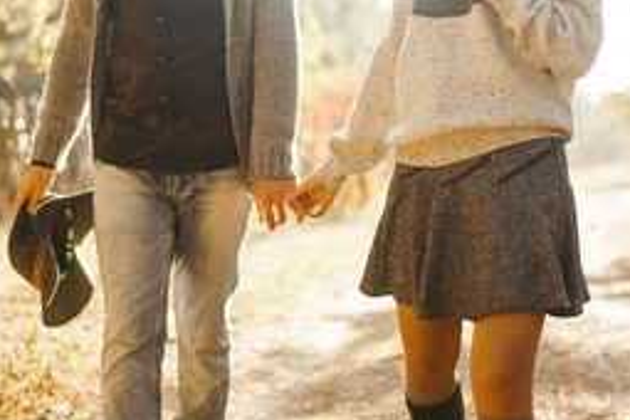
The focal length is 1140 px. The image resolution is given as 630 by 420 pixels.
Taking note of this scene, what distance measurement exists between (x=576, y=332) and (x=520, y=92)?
5.22 m

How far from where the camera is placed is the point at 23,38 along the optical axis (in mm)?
18065

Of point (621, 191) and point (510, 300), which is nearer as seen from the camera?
point (510, 300)

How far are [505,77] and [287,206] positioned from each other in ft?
2.57

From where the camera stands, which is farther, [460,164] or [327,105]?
[327,105]

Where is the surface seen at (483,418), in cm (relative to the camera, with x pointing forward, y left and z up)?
(268, -39, -48)

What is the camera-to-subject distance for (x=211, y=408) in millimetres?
3341

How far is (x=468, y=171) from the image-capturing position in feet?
8.96

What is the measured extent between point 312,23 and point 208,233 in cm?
1517

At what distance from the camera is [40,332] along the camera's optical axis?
258 inches

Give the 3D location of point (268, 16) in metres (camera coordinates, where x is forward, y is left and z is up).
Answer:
(3.19, 0.13, 0.55)

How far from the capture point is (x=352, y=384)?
20.3 feet

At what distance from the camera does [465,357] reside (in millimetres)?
6690

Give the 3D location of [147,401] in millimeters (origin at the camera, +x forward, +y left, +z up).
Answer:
(3001, 440, -499)

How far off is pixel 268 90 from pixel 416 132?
542 millimetres

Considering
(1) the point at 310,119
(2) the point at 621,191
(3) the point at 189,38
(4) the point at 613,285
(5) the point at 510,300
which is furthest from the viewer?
(2) the point at 621,191

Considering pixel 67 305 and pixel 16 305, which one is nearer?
pixel 67 305

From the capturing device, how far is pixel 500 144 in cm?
269

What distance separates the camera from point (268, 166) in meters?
3.08

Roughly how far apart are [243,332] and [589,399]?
314 centimetres

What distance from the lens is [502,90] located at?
8.74 feet

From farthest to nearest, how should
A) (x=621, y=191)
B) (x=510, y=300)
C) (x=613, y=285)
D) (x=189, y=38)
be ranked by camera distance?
(x=621, y=191)
(x=613, y=285)
(x=189, y=38)
(x=510, y=300)

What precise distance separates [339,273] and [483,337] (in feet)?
30.6
